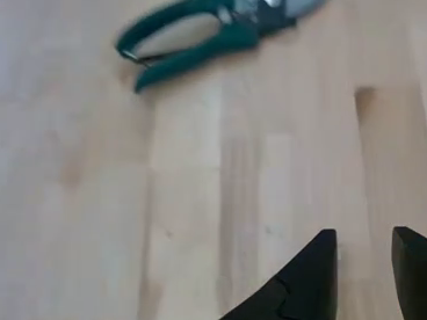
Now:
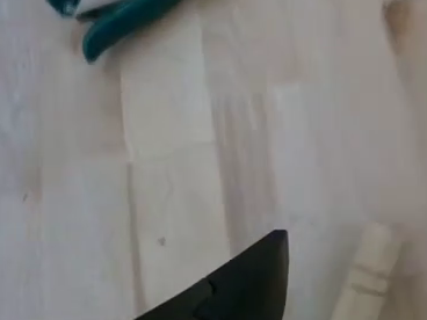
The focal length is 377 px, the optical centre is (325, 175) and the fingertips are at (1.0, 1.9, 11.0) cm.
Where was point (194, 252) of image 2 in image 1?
[192, 245]
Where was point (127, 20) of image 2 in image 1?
[170, 69]
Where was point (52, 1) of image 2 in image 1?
[117, 47]
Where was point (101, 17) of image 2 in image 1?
[152, 64]
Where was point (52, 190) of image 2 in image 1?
[87, 185]
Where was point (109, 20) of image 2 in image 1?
[158, 67]
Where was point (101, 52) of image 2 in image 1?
[144, 87]
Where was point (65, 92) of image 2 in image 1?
[111, 111]
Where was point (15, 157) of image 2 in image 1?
[61, 155]
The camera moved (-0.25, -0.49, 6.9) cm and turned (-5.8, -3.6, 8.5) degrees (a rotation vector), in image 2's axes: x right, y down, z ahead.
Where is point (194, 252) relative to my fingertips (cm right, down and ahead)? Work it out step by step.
Match in image 1: (192, 245)
Lens distortion: small
Corrected for the turn = (192, 245) rotated by (5.8, 3.6, -8.5) degrees = (228, 222)
Parallax in x = 228 - 194 = 34 px
Pixels from centre = 228 - 325 = -97 px
Depth = (focal length * move right - pixels from centre * move ahead) / parallax = (377 * (-0.25) - (-97) * 6.9) / 34 = (-94.25 - (-669.3)) / 34 = 575.05 / 34 = 16.9 cm
Right of the camera = (x - centre x) * depth / focal length = (194 - 325) * 16.9 / 377 = -5.9 cm
Down from the camera = (y - centre y) * depth / focal length = (252 - 175) * 16.9 / 377 = 3.5 cm
Offset = (right, down, depth) - fingertips = (-5.9, 3.5, 16.9) - (1.0, 1.9, 11.0) = (-6.9, 1.6, 5.9) cm
Would the fingertips close on that exact spot? no
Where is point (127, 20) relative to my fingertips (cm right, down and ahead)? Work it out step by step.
Match in image 1: (170, 69)
Lens distortion: small
Corrected for the turn = (170, 69) rotated by (5.8, 3.6, -8.5) degrees = (176, 53)
Parallax in x = 176 - 127 = 49 px
Pixels from centre = 176 - 325 = -149 px
Depth = (focal length * move right - pixels from centre * move ahead) / parallax = (377 * (-0.25) - (-149) * 6.9) / 49 = (-94.25 - (-1028.1)) / 49 = 933.85 / 49 = 19.1 cm
Right of the camera ~ -10.2 cm
Down from the camera ~ -8.0 cm
Offset = (right, down, depth) - fingertips = (-10.2, -8.0, 19.1) - (1.0, 1.9, 11.0) = (-11.2, -9.9, 8.1) cm
Would the fingertips close on that exact spot? no
